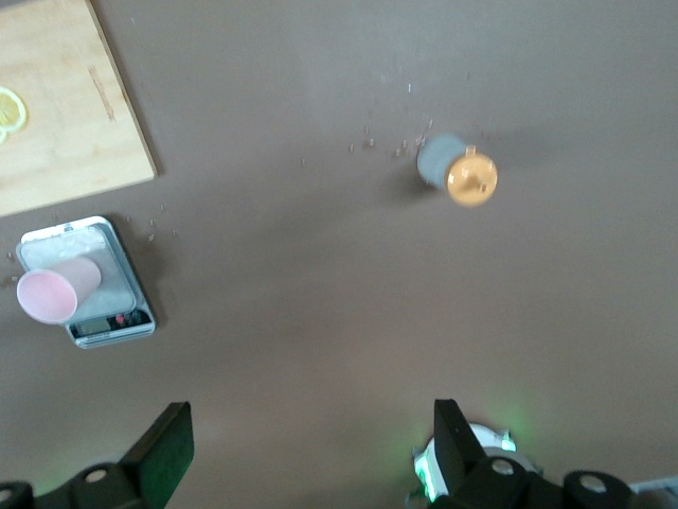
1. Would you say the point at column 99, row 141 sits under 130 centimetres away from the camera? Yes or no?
Yes
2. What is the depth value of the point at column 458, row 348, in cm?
69.5 centimetres, roughly.
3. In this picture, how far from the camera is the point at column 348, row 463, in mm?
Looks like 794 millimetres.
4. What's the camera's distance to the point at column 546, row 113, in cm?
It's roughly 55.9 centimetres from the lens.
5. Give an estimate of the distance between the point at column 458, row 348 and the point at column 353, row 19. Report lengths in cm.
Close to 52.4 centimetres.
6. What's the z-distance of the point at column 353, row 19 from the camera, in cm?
I'd say 52.3 centimetres.
